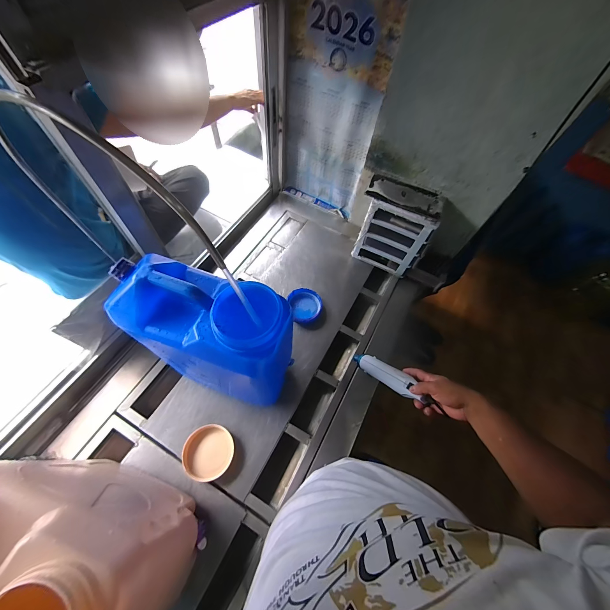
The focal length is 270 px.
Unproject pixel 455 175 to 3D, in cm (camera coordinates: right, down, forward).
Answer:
(46.3, -39.8, 82.6)

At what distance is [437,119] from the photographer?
744 mm

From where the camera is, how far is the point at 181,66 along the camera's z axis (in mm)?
621

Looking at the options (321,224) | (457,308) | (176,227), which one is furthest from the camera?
(457,308)

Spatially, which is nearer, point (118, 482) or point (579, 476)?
point (579, 476)

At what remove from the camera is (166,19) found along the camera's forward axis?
55.7 cm

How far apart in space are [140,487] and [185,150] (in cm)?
145.9

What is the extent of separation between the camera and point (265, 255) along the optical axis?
105.6cm

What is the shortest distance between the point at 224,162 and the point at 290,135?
1.914 feet

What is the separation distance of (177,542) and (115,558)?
16.3cm

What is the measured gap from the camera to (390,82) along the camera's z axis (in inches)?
29.17

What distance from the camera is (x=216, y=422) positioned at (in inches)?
29.36

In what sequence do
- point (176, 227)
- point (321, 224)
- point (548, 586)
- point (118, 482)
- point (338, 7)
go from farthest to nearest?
point (321, 224) → point (176, 227) → point (338, 7) → point (118, 482) → point (548, 586)

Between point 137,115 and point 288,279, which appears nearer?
point 137,115

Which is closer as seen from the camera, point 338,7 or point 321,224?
point 338,7

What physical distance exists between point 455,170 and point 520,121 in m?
0.179

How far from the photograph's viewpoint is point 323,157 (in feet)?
3.407

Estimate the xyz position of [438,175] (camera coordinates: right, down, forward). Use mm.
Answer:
(419, -408, 848)

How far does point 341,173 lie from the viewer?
1046 mm

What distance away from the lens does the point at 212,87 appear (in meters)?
1.174

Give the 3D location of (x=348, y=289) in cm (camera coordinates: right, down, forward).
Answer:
(16.0, -5.8, 99.3)

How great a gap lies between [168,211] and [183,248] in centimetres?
13.6

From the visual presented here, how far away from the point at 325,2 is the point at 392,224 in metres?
0.613
